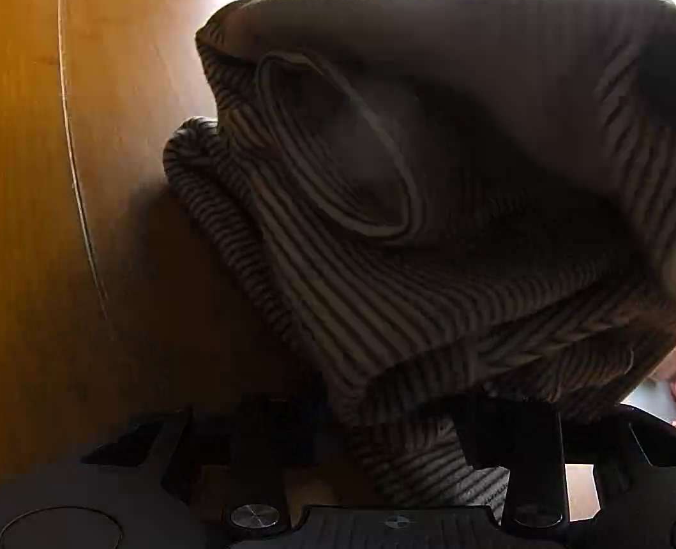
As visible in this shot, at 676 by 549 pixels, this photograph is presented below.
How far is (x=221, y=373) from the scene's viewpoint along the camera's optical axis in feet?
0.51

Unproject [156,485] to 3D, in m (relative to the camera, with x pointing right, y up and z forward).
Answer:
(-0.030, -0.034, 0.068)

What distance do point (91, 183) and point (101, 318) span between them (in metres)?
0.06

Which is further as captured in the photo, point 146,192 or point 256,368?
point 146,192

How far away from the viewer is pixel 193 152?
18.3 centimetres

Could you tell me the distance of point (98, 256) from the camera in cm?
15.9

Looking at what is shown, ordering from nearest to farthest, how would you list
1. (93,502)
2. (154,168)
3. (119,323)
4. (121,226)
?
(93,502) → (119,323) → (121,226) → (154,168)

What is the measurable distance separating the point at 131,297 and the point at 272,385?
58mm

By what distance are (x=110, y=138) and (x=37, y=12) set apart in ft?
0.46

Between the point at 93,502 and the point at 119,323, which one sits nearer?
the point at 93,502

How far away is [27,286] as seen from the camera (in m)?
0.14

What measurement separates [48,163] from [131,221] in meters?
0.05

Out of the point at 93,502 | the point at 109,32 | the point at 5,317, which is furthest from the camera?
the point at 109,32

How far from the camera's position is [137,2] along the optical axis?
288 mm

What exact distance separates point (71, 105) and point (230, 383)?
15.6cm

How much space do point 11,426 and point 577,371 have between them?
0.16 meters

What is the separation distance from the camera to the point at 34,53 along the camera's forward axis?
203mm

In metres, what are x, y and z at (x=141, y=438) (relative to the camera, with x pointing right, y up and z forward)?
(-0.041, -0.033, 0.088)

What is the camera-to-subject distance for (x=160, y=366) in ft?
0.48

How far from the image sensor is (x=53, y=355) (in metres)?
0.13

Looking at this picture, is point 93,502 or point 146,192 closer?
point 93,502

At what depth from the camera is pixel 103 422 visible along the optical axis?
0.410ft

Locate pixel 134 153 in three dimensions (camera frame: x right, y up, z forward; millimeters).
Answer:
(-94, 54, 199)
